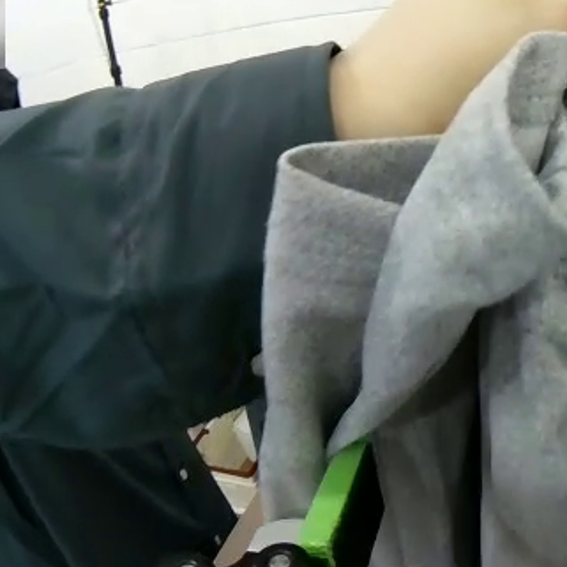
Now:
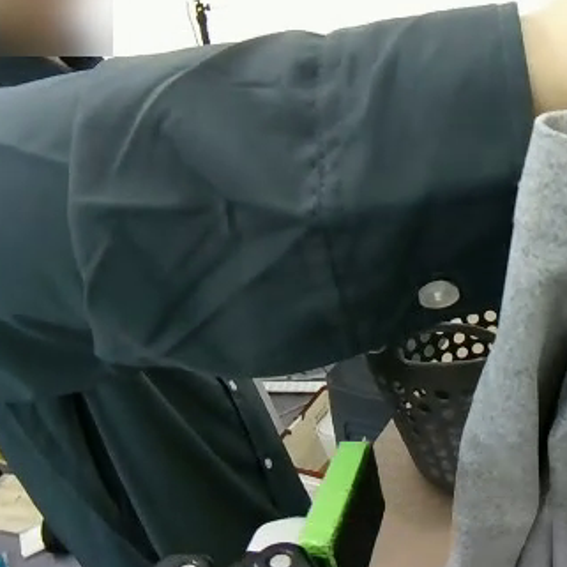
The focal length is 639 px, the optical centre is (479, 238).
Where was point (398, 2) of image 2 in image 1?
out of view
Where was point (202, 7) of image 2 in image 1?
[104, 2]
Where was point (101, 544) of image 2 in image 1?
[21, 566]
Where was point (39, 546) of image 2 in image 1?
out of view
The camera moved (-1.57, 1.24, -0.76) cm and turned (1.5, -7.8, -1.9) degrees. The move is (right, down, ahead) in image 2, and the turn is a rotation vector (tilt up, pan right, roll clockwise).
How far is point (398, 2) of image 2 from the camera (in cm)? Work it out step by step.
Match in image 1: out of view, so can't triangulate
Estimated depth ≈ 182.9 cm
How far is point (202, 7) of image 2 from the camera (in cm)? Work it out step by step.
Match in image 1: (104, 2)
Lens distortion: too large to triangulate
Estimated depth ≈ 161.2 cm
